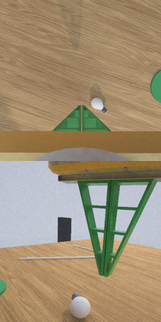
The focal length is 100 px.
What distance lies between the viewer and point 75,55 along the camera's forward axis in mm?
220

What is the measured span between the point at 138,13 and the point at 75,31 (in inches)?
5.33

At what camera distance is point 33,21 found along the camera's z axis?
0.690 ft

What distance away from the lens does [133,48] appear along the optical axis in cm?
22.1

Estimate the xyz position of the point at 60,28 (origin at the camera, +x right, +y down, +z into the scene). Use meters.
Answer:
(-0.041, -0.107, 0.213)

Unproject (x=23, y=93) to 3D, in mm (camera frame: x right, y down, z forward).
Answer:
(-127, 28, 228)

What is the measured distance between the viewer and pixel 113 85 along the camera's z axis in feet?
0.76

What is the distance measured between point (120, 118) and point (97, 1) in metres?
0.26

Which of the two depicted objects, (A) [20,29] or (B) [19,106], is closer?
(A) [20,29]

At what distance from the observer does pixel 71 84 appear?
0.23 m

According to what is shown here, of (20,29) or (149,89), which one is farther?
(149,89)

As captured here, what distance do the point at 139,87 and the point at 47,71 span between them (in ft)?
0.69

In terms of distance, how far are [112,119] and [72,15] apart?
24.4cm

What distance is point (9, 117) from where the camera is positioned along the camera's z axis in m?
0.23

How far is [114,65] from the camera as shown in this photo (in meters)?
0.23

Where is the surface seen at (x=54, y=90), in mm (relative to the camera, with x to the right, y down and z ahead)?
(-57, 22, 229)

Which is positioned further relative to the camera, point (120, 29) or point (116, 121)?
point (116, 121)

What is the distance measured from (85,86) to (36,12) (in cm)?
18.1

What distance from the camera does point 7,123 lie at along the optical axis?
237mm

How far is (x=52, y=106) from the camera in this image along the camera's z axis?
23.4cm

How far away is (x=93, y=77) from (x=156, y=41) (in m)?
0.15
